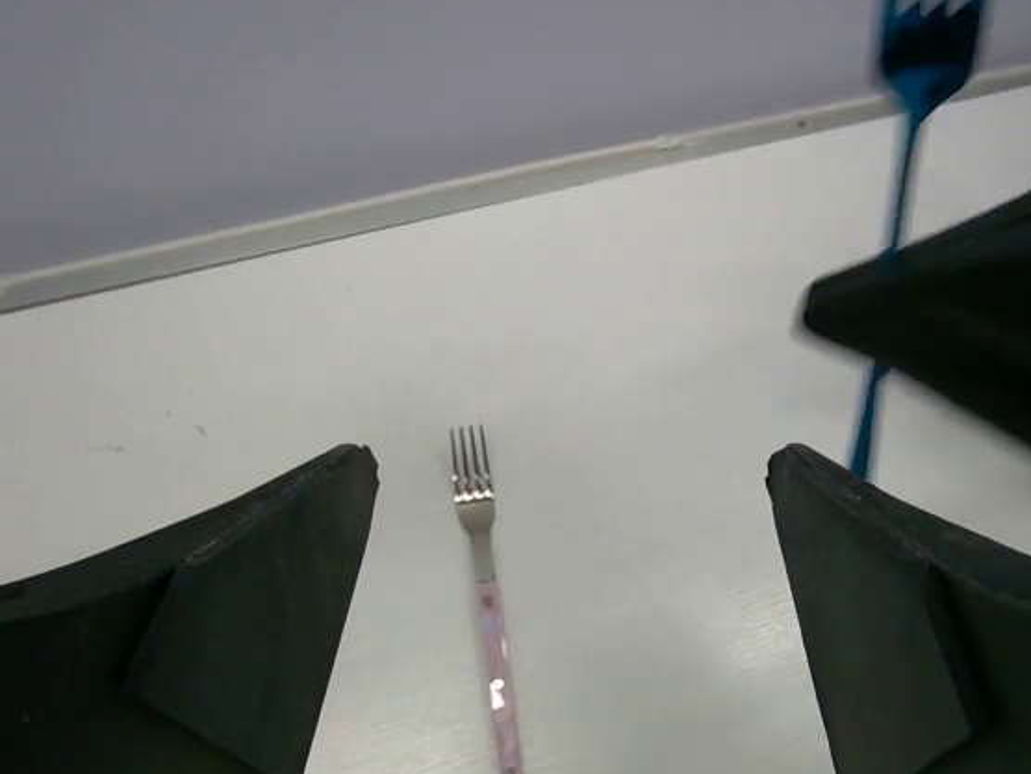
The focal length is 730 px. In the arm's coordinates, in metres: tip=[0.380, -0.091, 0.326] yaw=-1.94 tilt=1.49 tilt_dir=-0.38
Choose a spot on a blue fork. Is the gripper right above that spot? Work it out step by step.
Blue fork: pixel (929, 36)
Spot straight below the gripper: (552, 716)
Error right in the picture ≈ 0.083 m
Error up in the picture ≈ 0.092 m
Picture right, in the arm's axes = (cos(yaw), sin(yaw)) = (cos(-1.94), sin(-1.94)) = (-0.361, -0.933)
Picture up, in the arm's axes = (-sin(yaw), cos(yaw)) = (0.933, -0.361)
Move = error right × picture right + error up × picture up = 0.083 × (-0.361, -0.933) + 0.092 × (0.933, -0.361) = (0.056, -0.111) m
New position = tip + move = (0.380, -0.091) + (0.056, -0.111) = (0.436, -0.202) m
Distance to move = √(0.056² + (-0.111)²) = 0.124 m
Lined up (within 0.02 m)? 0.124 ≥ 0.02, so no
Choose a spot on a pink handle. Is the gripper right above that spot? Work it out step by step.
Pink handle: pixel (488, 589)
Spot straight below the gripper: (552, 716)
Error right in the picture ≈ -0.041 m
Error up in the picture ≈ 0.069 m
Picture right, in the arm's axes = (cos(yaw), sin(yaw)) = (cos(-1.94), sin(-1.94)) = (-0.361, -0.933)
Picture up, in the arm's axes = (-sin(yaw), cos(yaw)) = (0.933, -0.361)
Move = error right × picture right + error up × picture up = -0.041 × (-0.361, -0.933) + 0.069 × (0.933, -0.361) = (0.079, 0.013) m
New position = tip + move = (0.380, -0.091) + (0.079, 0.013) = (0.459, -0.078) m
Distance to move = √(0.079² + 0.013²) = 0.080 m
Lined up (within 0.02 m)? 0.080 ≥ 0.02, so no
